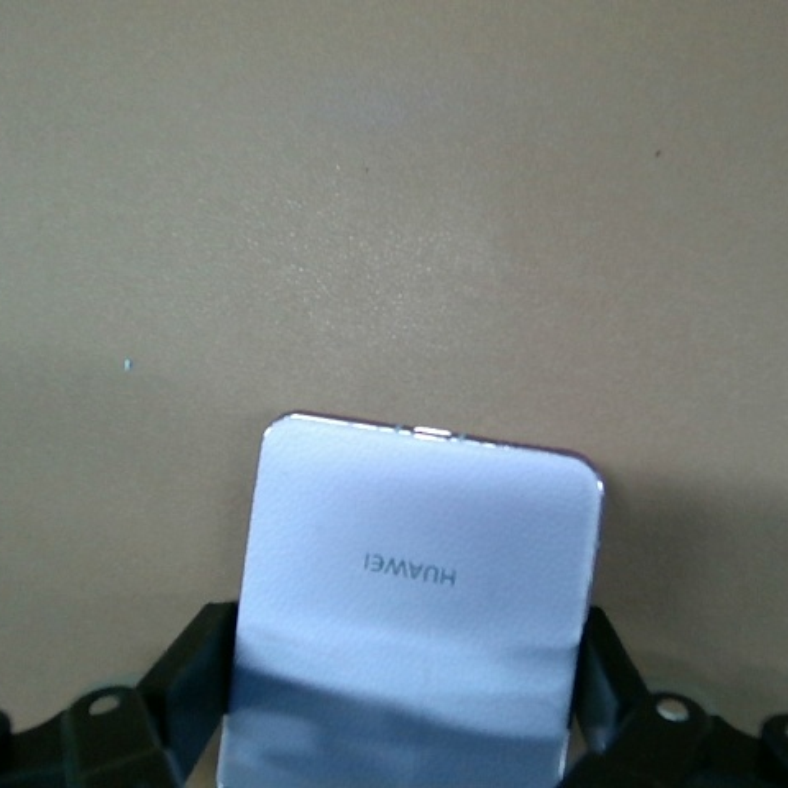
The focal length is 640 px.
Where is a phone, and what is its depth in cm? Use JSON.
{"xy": [421, 557], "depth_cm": 13.2}
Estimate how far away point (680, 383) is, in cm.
14.6
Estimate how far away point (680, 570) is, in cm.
14.6
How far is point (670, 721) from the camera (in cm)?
10.3
